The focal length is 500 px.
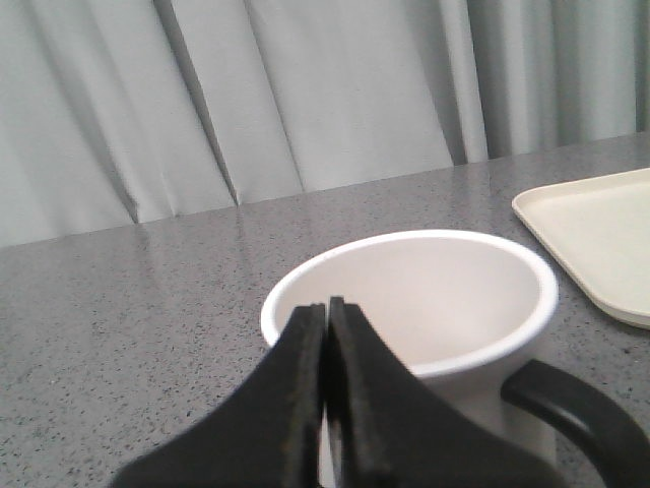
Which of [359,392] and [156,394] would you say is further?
[156,394]

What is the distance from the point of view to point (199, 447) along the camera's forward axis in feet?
0.200

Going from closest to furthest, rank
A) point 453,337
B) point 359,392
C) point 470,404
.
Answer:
point 359,392, point 470,404, point 453,337

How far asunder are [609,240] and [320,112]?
14.39 inches

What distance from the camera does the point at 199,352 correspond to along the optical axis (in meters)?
0.325

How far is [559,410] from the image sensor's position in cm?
11.8

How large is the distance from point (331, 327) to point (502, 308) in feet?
0.310

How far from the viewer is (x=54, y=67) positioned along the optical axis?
604 millimetres

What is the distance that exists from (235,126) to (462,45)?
0.281m

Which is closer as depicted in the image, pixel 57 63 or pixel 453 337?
pixel 453 337

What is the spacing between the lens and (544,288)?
0.148 meters

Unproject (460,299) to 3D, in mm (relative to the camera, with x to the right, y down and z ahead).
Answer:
(54, 31, 201)

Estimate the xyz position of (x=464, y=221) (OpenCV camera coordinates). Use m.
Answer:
(0.123, 0.000, 0.443)

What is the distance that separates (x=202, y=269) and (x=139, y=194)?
0.811 feet

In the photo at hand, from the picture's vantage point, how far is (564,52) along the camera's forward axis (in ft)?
1.986

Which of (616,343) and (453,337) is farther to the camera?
(616,343)

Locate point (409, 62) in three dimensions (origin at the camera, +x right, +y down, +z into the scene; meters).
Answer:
(0.097, -0.184, 0.579)

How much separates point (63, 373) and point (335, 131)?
1.312 ft

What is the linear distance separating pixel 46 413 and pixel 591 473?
0.938ft

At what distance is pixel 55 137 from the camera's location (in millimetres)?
626

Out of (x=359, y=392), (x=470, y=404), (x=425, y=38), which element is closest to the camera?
(x=359, y=392)

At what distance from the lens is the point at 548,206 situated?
423 mm

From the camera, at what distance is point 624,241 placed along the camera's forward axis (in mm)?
340
